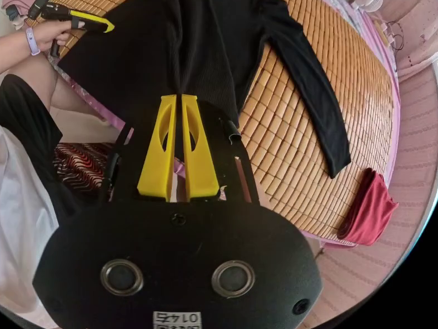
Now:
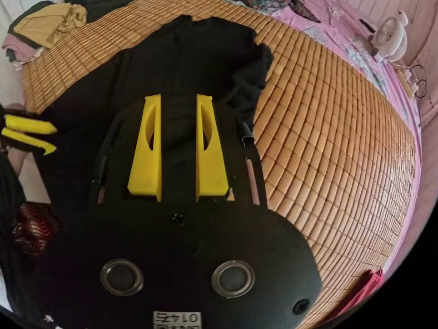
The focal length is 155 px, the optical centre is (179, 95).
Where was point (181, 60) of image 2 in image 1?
out of view
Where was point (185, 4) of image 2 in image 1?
out of view
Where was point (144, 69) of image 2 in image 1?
out of view
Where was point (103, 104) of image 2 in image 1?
[141, 22]
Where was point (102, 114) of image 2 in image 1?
[143, 29]
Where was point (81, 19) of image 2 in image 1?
out of view
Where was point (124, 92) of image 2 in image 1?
[158, 11]
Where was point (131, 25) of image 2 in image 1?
out of view
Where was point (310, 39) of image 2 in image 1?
out of view
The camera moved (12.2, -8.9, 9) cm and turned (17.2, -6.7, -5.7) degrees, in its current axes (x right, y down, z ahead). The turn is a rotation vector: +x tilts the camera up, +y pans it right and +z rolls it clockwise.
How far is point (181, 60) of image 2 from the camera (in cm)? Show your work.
Match in image 1: out of view, so can't triangulate
Depth ≈ 35.1 cm
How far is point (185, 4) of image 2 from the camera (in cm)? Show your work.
Match in image 1: out of view, so can't triangulate
Depth ≈ 53.4 cm
